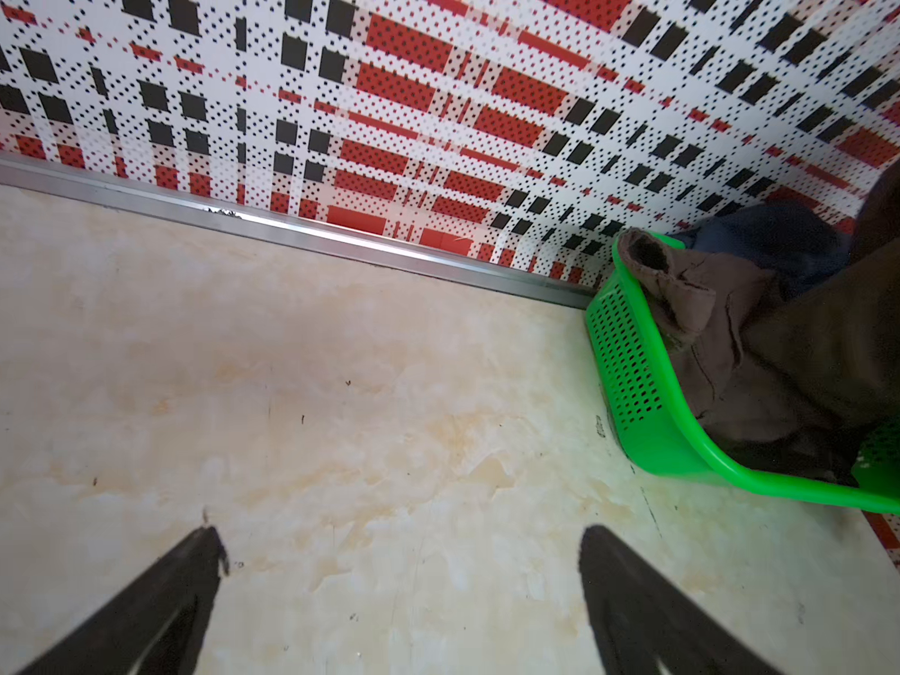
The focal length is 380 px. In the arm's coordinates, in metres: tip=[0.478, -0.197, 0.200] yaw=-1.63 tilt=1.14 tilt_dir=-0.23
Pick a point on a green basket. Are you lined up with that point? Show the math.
Green basket: pixel (634, 375)
Going straight down, the gripper lands at: (299, 600)
Error right in the image ≈ 0.283 m
Error up in the image ≈ 0.169 m
Image right, in the arm's axes = (cos(yaw), sin(yaw)) = (cos(-1.63), sin(-1.63)) = (-0.059, -0.998)
Image up, in the arm's axes = (-sin(yaw), cos(yaw)) = (0.998, -0.059)
Move = error right × image right + error up × image up = 0.283 × (-0.059, -0.998) + 0.169 × (0.998, -0.059) = (0.152, -0.292) m
Goal = tip + move = (0.478, -0.197) + (0.152, -0.292) = (0.630, -0.489) m
Length of the move = √(0.152² + (-0.292)²) = 0.329 m
Lined up (within 0.02 m)? 0.329 ≥ 0.02, so no
